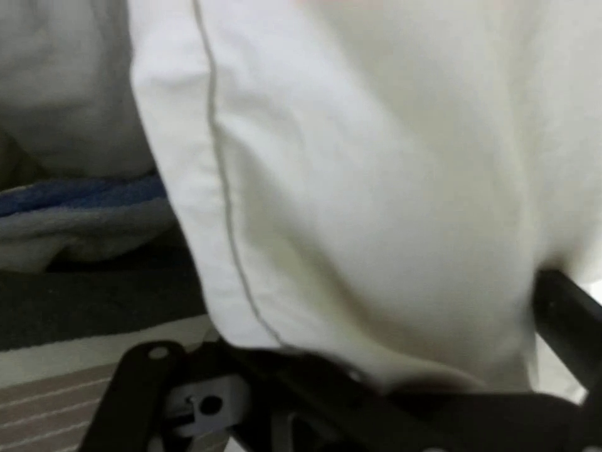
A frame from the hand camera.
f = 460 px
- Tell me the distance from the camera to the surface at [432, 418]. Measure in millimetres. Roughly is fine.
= 89
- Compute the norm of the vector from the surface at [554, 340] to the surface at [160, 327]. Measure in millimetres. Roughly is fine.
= 160
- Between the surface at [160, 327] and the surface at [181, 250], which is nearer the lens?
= surface at [160, 327]
